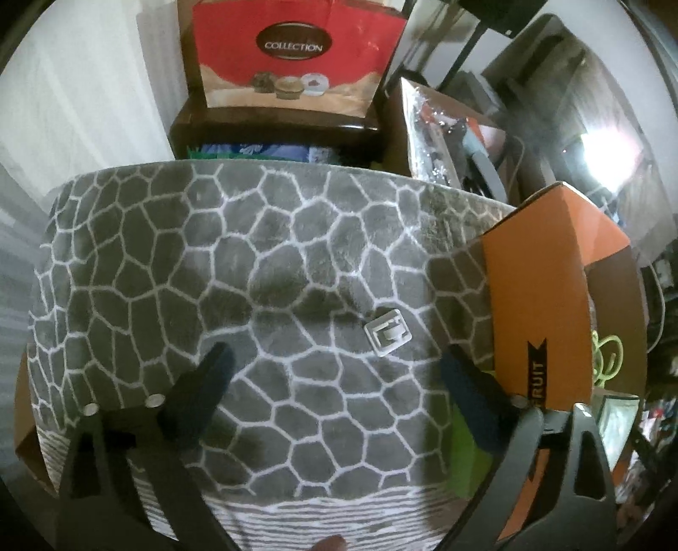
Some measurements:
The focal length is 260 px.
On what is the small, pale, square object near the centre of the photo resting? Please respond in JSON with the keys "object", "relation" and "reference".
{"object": "small pale square object", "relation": "on", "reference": "grey cloth with a pale stone-like pattern"}
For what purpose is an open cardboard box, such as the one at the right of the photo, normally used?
Storing or carrying items
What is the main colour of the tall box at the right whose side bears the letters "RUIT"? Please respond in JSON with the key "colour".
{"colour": "orange"}
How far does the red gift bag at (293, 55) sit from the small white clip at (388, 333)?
That's roughly 0.436 metres.
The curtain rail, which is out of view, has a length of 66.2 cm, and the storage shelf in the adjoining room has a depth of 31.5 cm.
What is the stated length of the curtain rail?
The stated length of the curtain rail is 66.2 cm.
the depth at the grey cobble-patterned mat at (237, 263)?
Roughly 0.154 metres.
